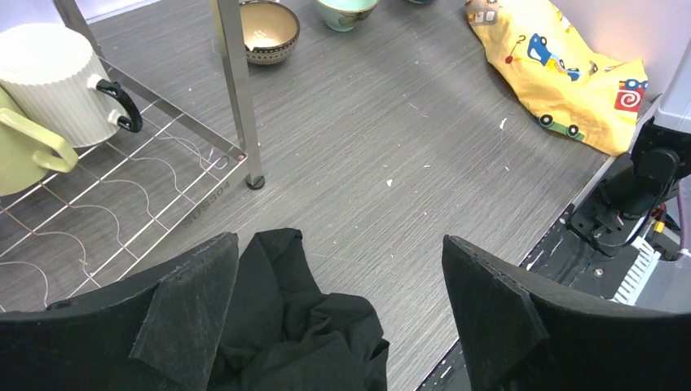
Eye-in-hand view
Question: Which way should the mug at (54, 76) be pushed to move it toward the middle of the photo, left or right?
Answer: right

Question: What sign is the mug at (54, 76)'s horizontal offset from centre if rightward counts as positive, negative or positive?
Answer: negative

